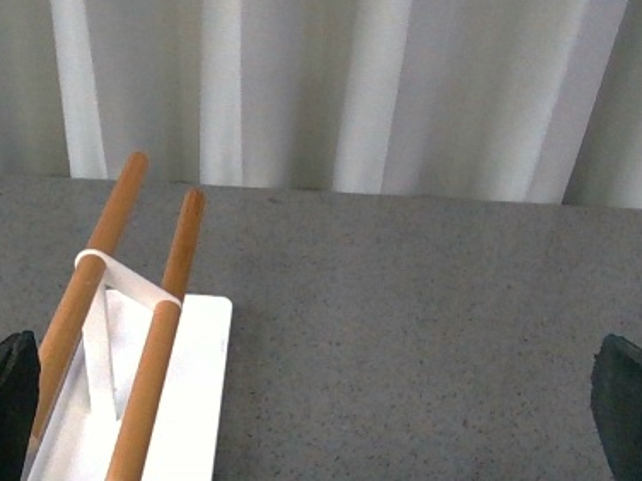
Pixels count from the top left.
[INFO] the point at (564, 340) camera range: 56.1cm
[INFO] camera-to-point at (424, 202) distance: 73.5cm
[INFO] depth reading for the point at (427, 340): 54.2cm
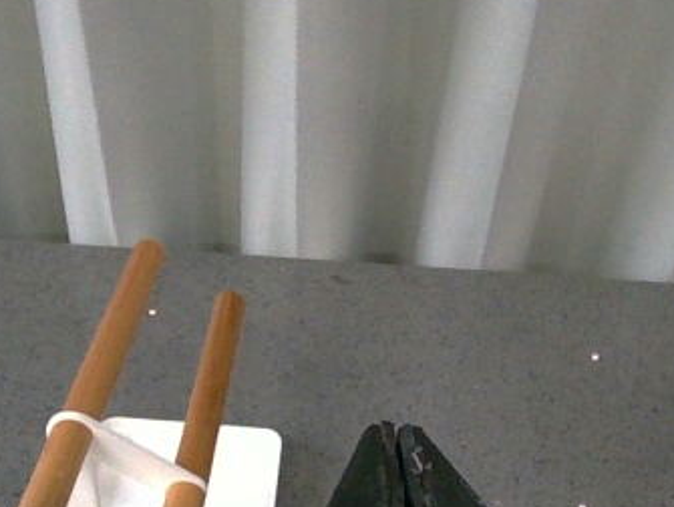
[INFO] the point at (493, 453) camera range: 47.5cm
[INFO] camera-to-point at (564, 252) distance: 66.5cm
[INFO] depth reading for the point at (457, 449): 47.6cm
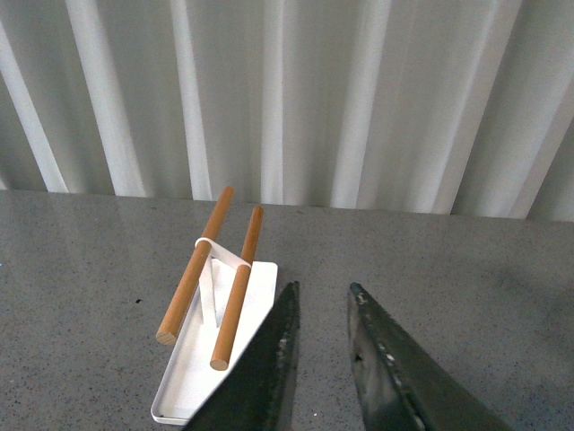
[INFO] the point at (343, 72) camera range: 58.8cm
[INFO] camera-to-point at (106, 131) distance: 65.1cm
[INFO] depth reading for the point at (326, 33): 55.9cm
